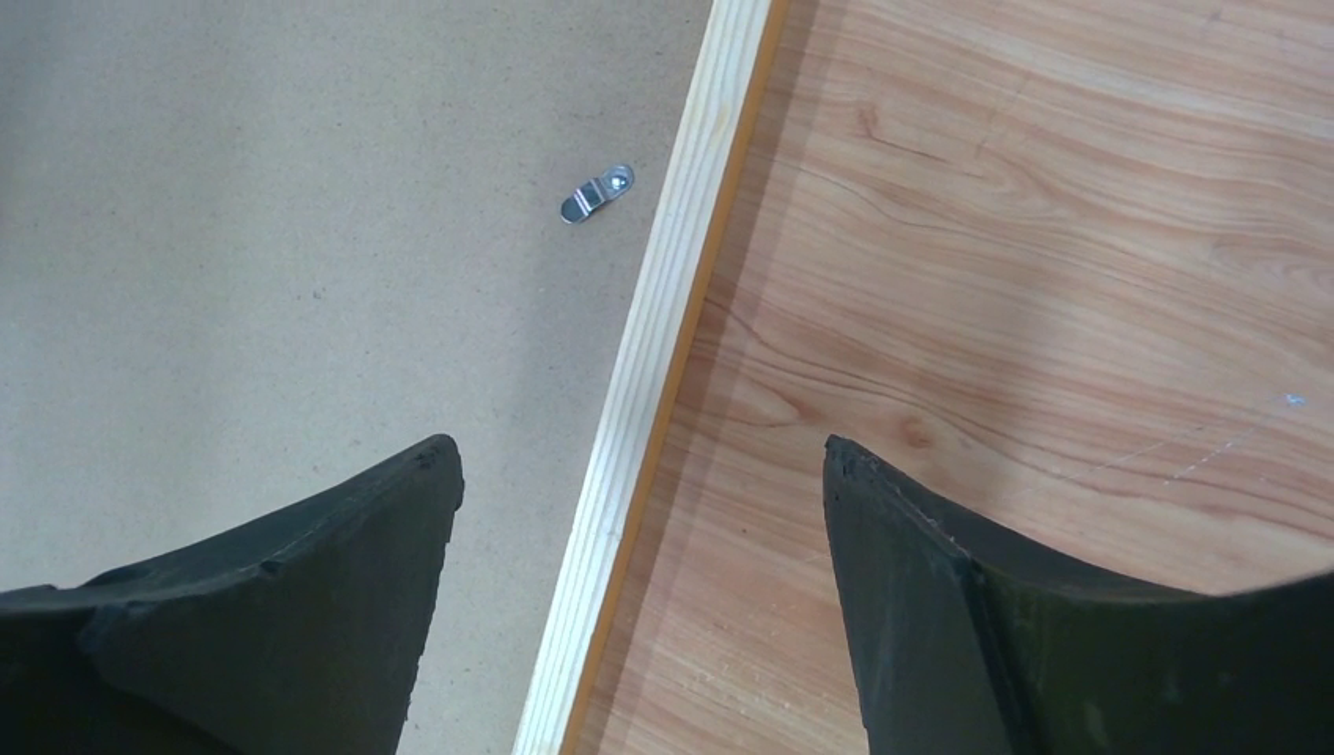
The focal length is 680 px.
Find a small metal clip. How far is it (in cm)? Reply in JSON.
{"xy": [614, 181], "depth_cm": 18.9}
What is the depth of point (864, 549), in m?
0.113
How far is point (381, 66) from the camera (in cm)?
20.6
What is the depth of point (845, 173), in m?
0.179
